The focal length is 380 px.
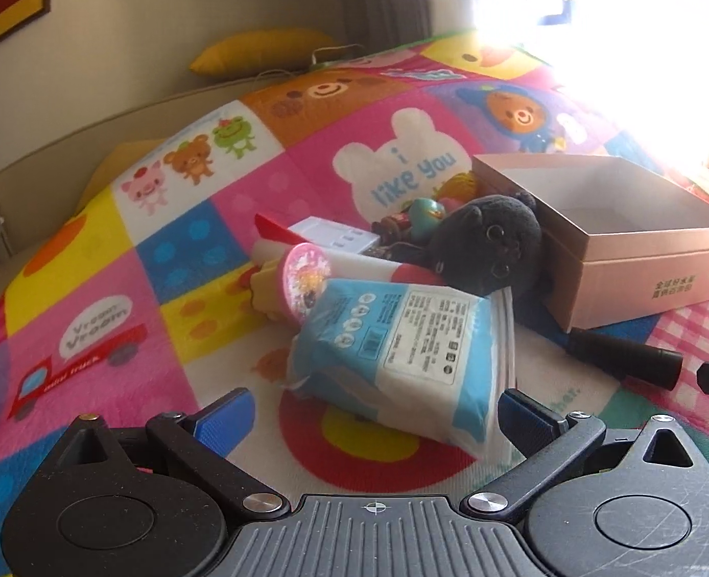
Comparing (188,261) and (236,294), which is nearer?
(236,294)

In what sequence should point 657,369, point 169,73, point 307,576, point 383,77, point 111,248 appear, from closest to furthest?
1. point 307,576
2. point 657,369
3. point 111,248
4. point 383,77
5. point 169,73

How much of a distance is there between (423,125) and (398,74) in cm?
16.6

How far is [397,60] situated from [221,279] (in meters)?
0.542

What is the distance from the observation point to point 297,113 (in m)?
0.412

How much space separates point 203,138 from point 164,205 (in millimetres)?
94

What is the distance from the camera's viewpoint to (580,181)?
35.8cm

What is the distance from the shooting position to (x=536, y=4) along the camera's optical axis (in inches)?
79.79

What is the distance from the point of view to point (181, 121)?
0.885 metres

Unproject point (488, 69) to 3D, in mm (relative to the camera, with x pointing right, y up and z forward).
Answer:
(230, 388, 566)

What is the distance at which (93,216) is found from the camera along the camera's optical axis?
355mm

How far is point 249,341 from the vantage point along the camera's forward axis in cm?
24.9

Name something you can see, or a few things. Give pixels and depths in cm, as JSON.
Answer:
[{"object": "black tube", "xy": [624, 355], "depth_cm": 17.5}, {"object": "bright cartoon play mat", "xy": [118, 279], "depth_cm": 33.4}, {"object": "tissue pack", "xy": [415, 355], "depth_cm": 16.0}, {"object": "pink-lidded cup", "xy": [305, 273], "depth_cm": 24.6}, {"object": "black plush toy", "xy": [491, 248], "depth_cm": 20.7}]

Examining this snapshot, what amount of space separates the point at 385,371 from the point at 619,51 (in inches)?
100.29

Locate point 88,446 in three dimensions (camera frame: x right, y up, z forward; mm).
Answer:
(-72, -41, 77)

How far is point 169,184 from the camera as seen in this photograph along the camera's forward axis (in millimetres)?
375

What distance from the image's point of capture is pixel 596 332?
19.6 cm

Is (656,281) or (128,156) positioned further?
(128,156)
